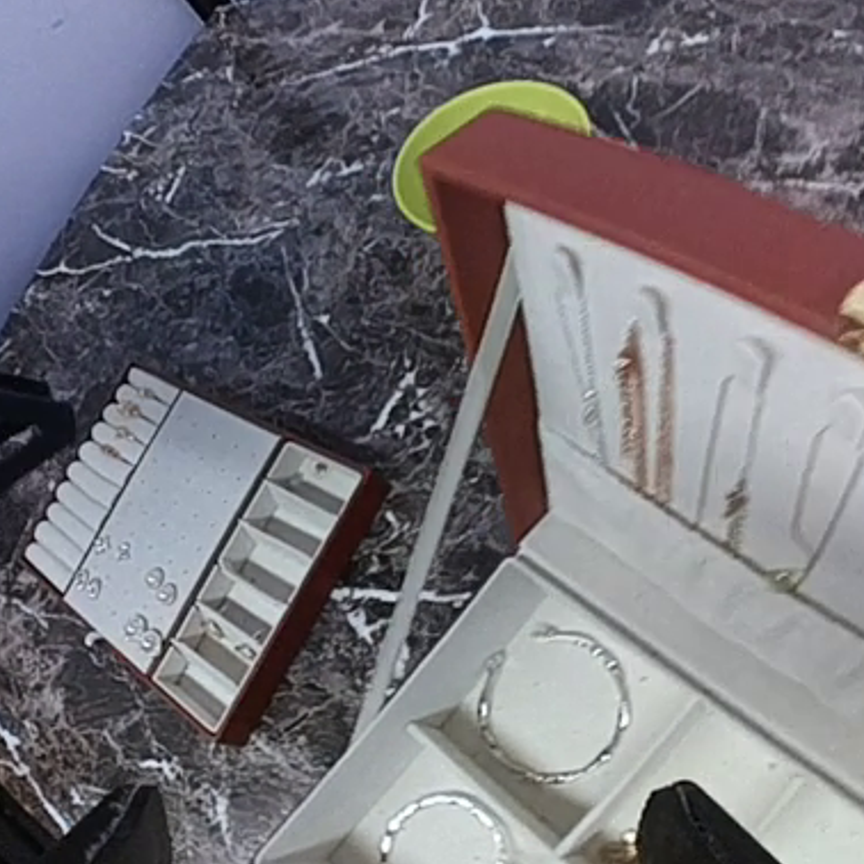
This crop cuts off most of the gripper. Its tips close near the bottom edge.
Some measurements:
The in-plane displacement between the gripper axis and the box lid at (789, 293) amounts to 6 centimetres to the right and 6 centimetres up.
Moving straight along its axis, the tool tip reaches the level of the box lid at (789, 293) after 6 centimetres.
